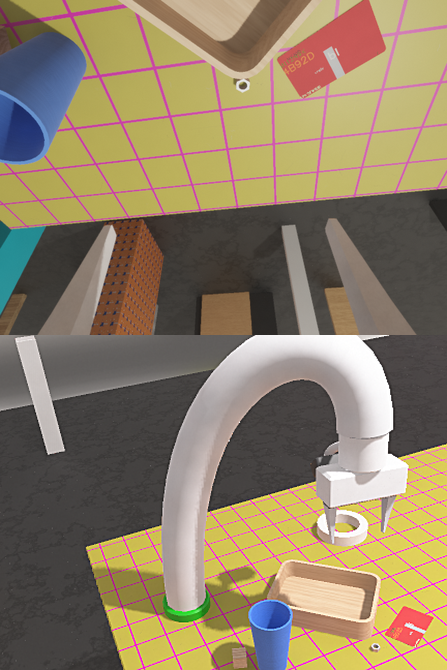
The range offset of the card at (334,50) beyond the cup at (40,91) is 70 mm.
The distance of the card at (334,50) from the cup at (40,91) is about 244 mm.
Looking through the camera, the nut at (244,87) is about 290 mm away.
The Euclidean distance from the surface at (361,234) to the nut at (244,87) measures 2042 mm.
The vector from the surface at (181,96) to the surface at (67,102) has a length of 108 mm.
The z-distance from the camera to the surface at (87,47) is 265 mm.
